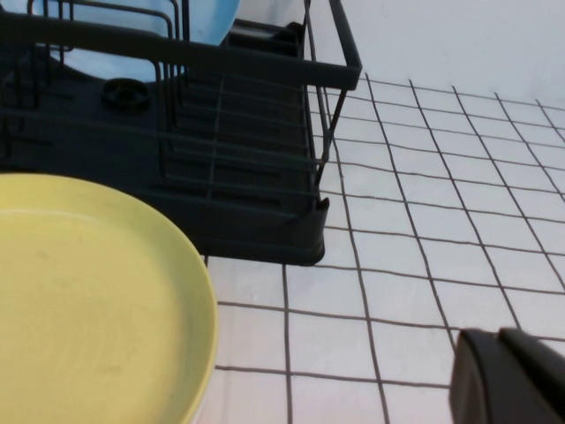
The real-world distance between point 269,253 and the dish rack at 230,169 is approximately 8.1 cm.
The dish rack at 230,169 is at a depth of 39.3 cm.
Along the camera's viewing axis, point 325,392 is 28.9 cm out.
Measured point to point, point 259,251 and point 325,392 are 9.9 cm apart.
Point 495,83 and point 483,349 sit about 56.7 cm from each other.
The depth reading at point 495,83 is 60.0 cm.
